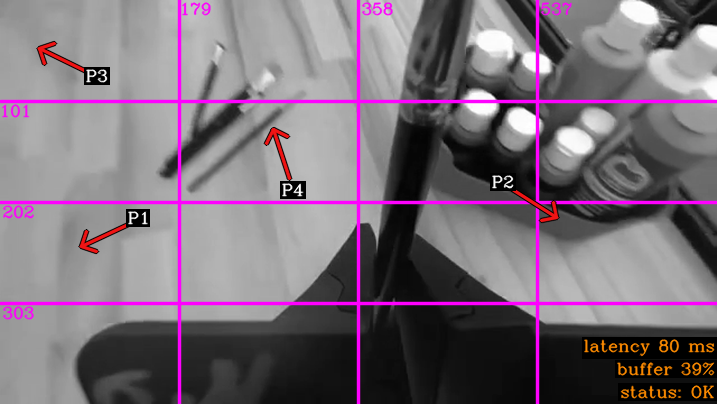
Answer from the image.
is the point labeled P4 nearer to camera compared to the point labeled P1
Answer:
No.
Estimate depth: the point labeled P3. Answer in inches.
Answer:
About 16.6 inches.
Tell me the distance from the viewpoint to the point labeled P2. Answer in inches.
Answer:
About 12.2 inches.
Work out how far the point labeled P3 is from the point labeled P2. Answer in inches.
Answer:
About 23.2 inches.
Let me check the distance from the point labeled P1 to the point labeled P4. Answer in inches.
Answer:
About 8.1 inches.
